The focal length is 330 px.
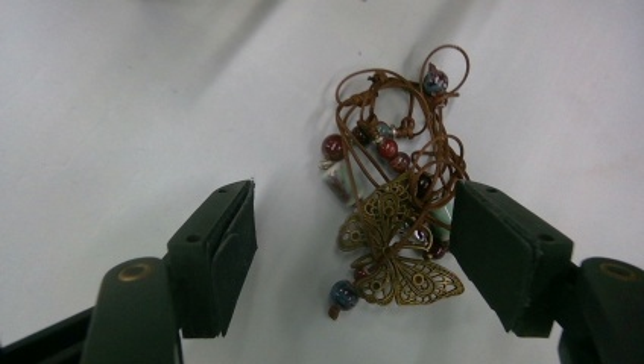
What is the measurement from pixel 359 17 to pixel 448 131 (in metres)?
0.06

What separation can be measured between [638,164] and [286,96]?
0.17 meters

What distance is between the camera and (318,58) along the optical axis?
137 mm

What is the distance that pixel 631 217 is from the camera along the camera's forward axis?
152 mm

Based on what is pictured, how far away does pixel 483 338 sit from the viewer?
0.13 meters

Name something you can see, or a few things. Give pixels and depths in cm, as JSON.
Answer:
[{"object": "brass butterfly pendant", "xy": [394, 188], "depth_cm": 12.4}]

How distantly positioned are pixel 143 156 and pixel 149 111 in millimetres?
17

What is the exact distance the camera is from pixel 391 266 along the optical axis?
11.7cm

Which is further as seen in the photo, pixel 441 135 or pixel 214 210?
pixel 441 135

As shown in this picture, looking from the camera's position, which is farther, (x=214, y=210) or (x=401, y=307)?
(x=401, y=307)

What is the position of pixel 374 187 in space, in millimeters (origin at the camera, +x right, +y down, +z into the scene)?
(20, 2, 129)

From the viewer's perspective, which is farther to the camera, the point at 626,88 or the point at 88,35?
the point at 626,88

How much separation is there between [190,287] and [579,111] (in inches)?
7.21

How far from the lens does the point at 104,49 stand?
0.400 ft

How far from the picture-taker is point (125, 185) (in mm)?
115

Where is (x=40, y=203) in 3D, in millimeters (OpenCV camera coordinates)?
(-95, 7, 110)

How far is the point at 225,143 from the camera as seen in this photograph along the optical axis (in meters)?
0.12

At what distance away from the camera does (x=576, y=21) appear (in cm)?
16.6
